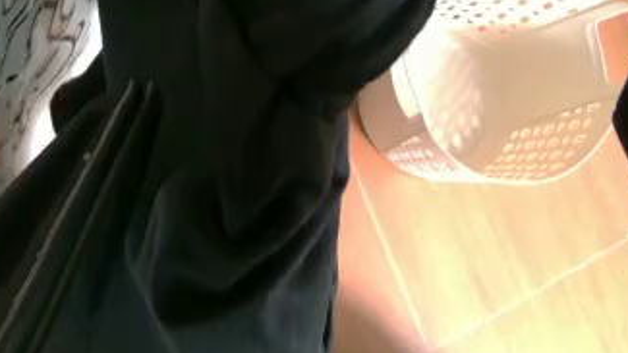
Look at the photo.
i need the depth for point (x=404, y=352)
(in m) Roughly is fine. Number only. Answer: 1.3
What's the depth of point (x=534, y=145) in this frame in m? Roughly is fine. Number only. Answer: 1.2
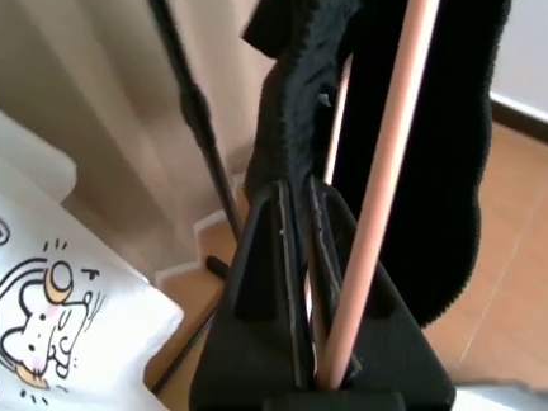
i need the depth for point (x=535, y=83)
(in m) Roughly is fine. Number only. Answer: 1.3
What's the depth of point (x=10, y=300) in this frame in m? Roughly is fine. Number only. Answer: 0.4
